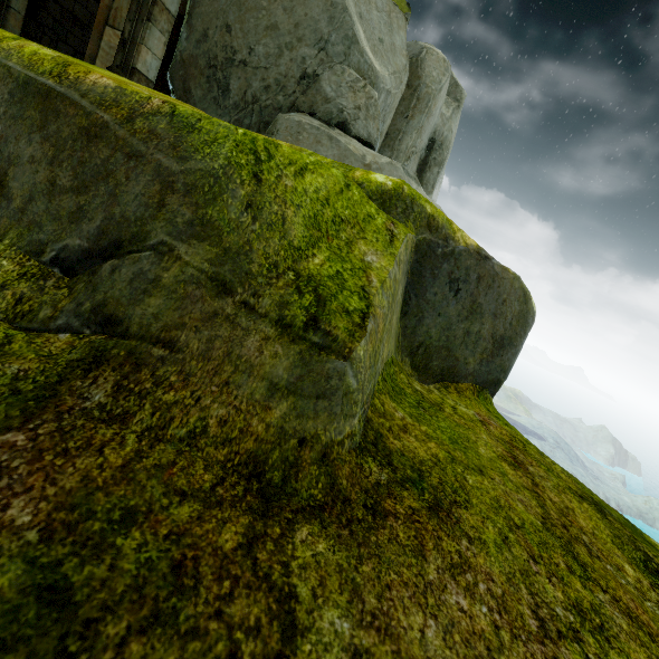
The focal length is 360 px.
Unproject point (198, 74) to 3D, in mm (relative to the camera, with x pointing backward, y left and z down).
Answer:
(-7904, 2870, -5606)

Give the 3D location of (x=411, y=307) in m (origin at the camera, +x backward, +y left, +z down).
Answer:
(-2.49, -0.58, -0.15)

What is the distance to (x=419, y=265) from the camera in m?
2.46

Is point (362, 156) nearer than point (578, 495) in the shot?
No

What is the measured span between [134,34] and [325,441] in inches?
311

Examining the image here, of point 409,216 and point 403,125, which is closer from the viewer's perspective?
point 409,216

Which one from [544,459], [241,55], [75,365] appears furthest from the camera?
[241,55]

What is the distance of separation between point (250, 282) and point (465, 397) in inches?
83.5

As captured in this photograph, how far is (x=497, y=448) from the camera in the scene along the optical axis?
2062 millimetres

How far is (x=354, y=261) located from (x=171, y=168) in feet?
2.45

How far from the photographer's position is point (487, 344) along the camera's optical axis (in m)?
2.97

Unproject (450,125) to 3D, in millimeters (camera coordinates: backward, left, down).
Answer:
(-14804, -5089, -8522)

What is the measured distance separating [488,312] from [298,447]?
7.88 feet

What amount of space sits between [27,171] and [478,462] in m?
2.25

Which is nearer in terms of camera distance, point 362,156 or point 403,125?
point 362,156

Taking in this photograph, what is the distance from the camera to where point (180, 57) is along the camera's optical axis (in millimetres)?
8061

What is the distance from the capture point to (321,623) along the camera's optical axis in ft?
2.36

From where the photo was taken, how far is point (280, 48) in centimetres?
736

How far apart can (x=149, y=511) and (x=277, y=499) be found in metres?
0.30

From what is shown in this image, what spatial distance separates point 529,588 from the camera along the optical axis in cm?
109

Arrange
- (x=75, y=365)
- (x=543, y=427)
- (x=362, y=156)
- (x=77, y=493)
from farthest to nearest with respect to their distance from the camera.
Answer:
(x=543, y=427) > (x=362, y=156) > (x=75, y=365) > (x=77, y=493)

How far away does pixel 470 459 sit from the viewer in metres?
1.64

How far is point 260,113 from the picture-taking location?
7.53 meters
